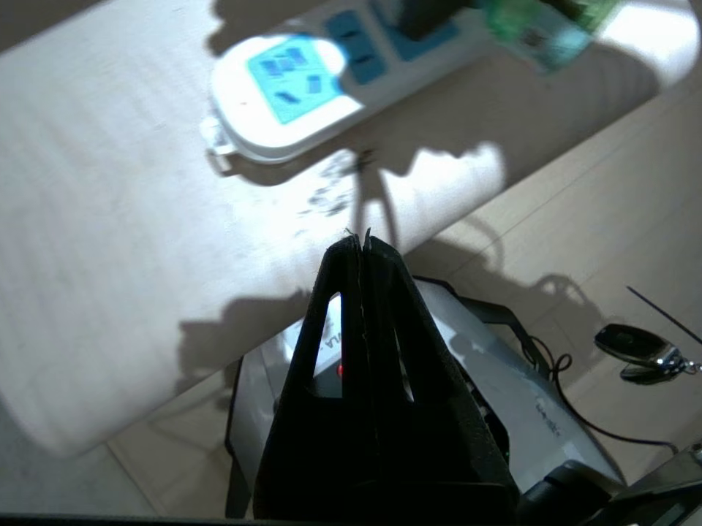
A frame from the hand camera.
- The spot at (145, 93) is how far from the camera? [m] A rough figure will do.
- Looks like 0.26 m.
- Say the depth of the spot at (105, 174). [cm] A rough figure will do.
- The spot at (105, 174) sits about 25 cm away.
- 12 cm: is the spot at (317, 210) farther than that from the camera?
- Yes.
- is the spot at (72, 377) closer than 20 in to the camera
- Yes.
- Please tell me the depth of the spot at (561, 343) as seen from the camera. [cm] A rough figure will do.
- About 115 cm.
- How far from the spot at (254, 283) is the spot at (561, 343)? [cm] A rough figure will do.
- ~106 cm
